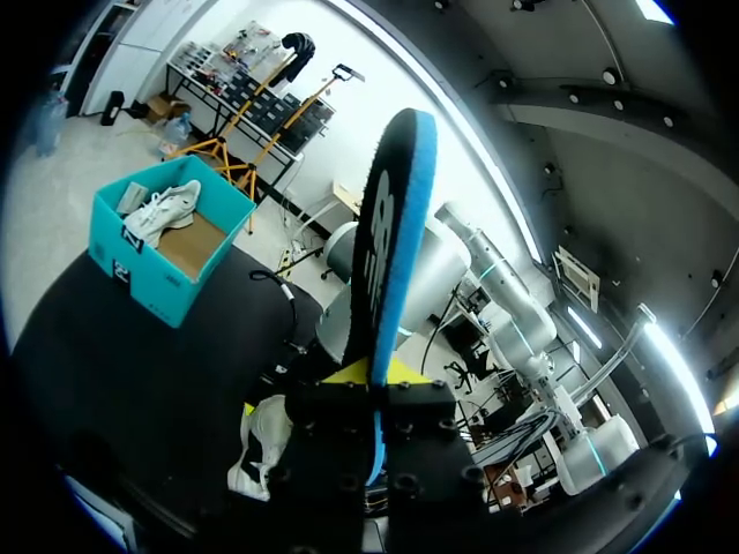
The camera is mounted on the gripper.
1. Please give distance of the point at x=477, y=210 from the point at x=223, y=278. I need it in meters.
3.962 m
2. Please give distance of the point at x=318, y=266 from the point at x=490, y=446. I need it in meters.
2.554 m
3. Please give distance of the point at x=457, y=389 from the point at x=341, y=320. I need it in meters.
3.958 m
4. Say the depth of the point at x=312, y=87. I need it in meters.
2.278 m
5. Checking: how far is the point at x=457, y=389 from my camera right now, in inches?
136.4 in
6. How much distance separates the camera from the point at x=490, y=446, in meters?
0.716 m
